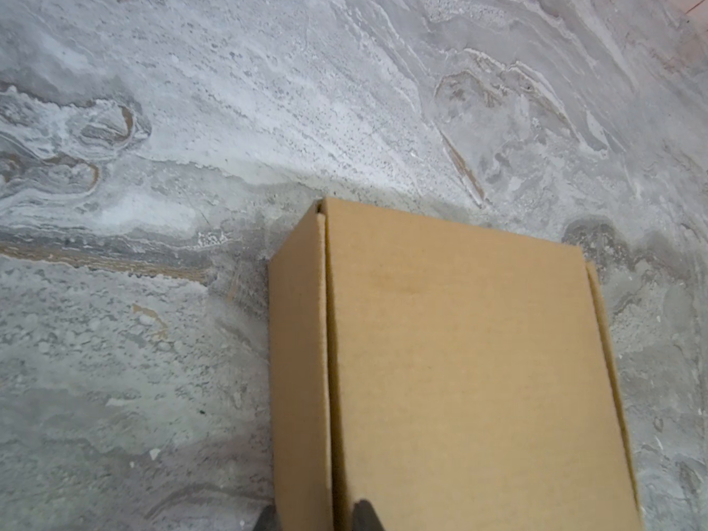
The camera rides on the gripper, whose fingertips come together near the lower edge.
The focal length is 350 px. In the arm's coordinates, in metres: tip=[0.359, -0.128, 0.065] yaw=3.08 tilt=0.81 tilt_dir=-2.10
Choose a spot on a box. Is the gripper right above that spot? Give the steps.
Box: pixel (443, 384)
Going straight down, the gripper lands at: (308, 512)
Gap right in the picture ≈ 0.043 m
Gap up in the picture ≈ 0.034 m
Picture right, in the arm's axes = (cos(yaw), sin(yaw)) = (cos(3.08), sin(3.08)) = (-0.998, 0.062)
Picture up, in the arm's axes = (-sin(yaw), cos(yaw)) = (-0.062, -0.998)
Move = gap right × picture right + gap up × picture up = 0.043 × (-0.998, 0.062) + 0.034 × (-0.062, -0.998) = (-0.045, -0.031) m
Target = tip + move = (0.359, -0.128) + (-0.045, -0.031) = (0.314, -0.159) m
Distance to move = √((-0.045)² + (-0.031)²) = 0.055 m
Lined up (within 0.02 m)? 0.055 ≥ 0.02, so no
